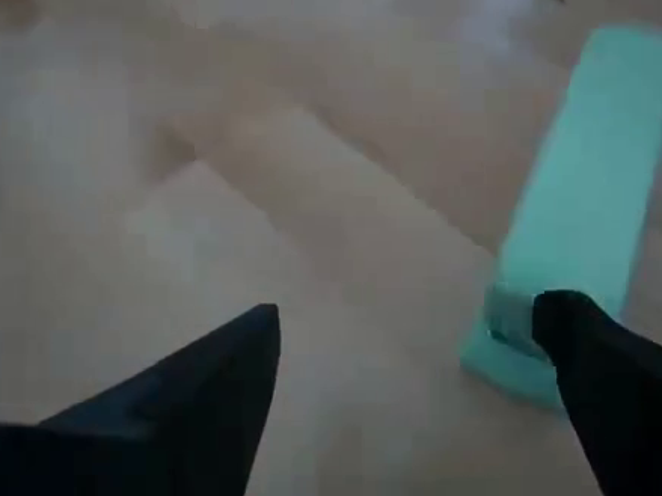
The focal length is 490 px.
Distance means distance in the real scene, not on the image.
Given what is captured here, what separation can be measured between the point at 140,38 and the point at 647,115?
237 mm

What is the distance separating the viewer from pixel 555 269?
11.1 centimetres

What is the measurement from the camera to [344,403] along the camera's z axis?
0.14 m

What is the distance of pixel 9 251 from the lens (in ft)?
0.66

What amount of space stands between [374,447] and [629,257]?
0.08 meters

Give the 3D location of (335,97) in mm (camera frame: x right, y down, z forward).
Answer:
(2, -64, 208)

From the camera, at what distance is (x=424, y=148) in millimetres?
185

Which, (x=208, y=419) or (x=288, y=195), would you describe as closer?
(x=208, y=419)

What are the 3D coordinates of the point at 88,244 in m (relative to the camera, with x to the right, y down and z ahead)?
(-0.093, -0.001, 0.194)

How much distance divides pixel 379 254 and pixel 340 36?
0.12m

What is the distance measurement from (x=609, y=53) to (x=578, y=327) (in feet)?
0.34

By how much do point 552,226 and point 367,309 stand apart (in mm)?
64

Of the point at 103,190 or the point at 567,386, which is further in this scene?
the point at 103,190

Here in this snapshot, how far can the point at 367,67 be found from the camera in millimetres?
213

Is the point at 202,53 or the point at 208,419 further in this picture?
the point at 202,53

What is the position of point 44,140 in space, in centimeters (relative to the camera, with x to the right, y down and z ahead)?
(-13.1, -4.9, 23.1)

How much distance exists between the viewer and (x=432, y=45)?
0.21 meters

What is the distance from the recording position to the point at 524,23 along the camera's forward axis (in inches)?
8.20

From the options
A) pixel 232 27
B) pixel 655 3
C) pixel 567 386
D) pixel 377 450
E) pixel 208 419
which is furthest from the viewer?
pixel 232 27

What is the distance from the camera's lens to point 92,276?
18.6 centimetres

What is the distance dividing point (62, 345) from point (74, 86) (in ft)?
0.46

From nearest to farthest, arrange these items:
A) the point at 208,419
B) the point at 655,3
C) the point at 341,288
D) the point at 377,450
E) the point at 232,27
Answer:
the point at 208,419 → the point at 377,450 → the point at 341,288 → the point at 655,3 → the point at 232,27

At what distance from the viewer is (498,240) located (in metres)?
0.16
